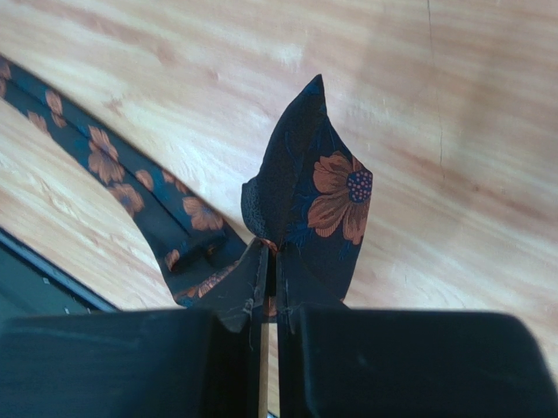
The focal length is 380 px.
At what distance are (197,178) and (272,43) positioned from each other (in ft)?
0.411

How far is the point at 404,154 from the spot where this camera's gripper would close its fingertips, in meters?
0.142

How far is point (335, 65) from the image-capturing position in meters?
0.256

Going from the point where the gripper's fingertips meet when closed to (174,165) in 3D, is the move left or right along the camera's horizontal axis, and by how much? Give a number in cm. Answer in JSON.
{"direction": "left", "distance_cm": 9.0}

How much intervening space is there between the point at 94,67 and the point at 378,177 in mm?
276

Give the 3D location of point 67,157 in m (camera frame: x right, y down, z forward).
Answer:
(-0.218, -0.053, 0.382)

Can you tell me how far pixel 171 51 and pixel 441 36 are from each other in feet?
0.669

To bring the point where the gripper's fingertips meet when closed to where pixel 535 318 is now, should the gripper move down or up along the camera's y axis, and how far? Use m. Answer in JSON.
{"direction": "down", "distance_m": 0.053}

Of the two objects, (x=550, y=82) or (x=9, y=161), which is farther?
(x=9, y=161)

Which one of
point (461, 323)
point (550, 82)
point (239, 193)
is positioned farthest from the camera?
point (239, 193)

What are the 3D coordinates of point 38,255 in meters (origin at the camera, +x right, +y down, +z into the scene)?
(-0.285, 0.055, 0.437)

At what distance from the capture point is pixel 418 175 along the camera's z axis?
0.249 metres

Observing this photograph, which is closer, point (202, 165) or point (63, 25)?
point (202, 165)

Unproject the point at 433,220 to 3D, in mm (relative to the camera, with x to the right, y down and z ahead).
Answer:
(103, 8, 252)

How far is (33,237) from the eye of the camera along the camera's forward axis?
0.432m

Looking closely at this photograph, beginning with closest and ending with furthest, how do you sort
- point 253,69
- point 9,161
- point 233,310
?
1. point 233,310
2. point 253,69
3. point 9,161

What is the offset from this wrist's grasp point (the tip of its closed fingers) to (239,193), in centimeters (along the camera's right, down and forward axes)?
(-3.0, -3.0, 15.8)

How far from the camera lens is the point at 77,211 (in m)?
0.393

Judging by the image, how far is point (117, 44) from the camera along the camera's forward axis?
32.6cm

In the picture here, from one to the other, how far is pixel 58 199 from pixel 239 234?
0.224 meters

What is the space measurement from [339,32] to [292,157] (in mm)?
161

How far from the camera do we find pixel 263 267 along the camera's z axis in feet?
0.367

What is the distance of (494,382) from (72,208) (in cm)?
43.5

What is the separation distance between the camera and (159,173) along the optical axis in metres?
0.335

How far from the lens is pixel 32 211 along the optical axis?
0.423 m

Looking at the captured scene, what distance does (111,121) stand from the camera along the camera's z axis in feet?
1.141

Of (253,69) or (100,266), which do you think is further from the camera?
(100,266)
